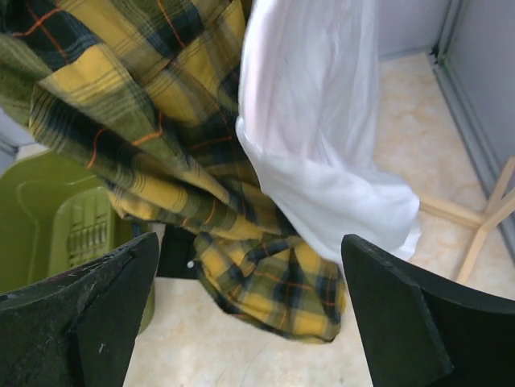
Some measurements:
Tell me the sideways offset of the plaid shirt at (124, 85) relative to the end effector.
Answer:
Approximately 8 centimeters left.
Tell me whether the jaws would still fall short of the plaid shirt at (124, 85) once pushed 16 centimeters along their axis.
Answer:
No.
